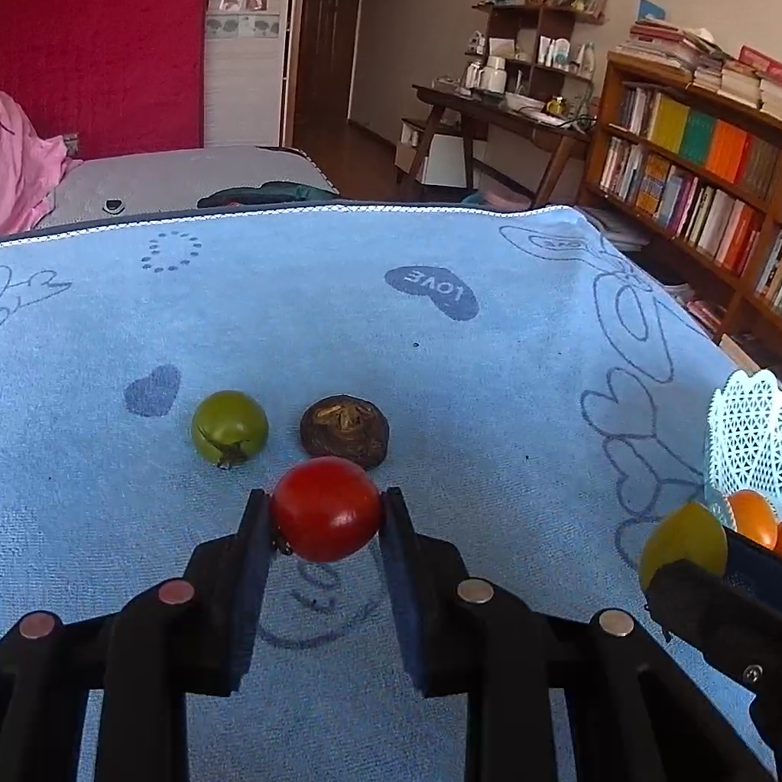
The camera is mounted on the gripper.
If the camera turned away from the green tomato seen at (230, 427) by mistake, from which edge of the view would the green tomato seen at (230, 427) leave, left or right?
left

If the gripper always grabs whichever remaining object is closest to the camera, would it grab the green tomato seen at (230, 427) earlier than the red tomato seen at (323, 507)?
no

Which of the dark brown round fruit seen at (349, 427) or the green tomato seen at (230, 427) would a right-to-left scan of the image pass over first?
the dark brown round fruit

